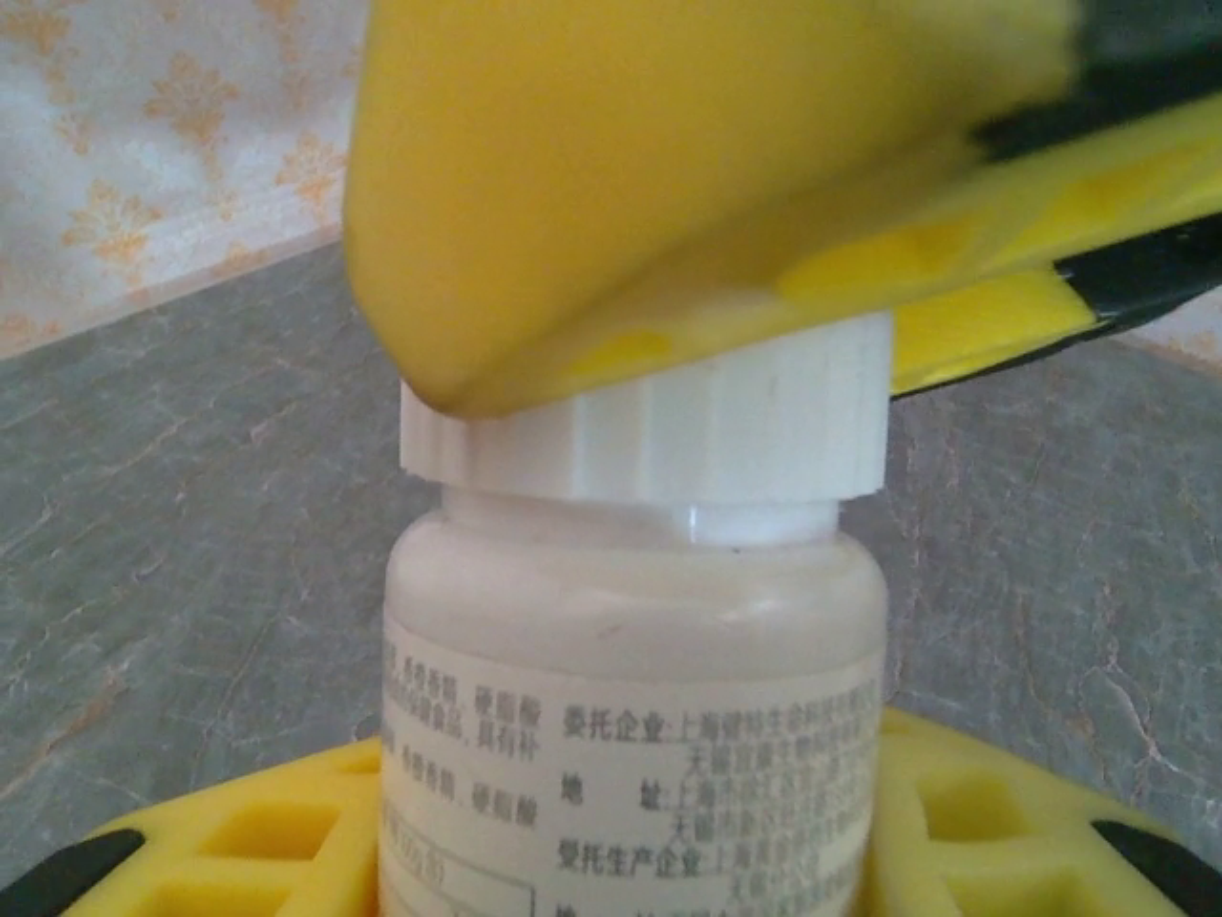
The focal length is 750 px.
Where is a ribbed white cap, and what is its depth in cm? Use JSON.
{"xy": [774, 421], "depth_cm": 5.6}
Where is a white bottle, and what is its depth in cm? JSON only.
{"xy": [638, 619], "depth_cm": 5.3}
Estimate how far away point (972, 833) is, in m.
0.067
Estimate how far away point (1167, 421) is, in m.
0.459
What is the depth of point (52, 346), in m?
0.432
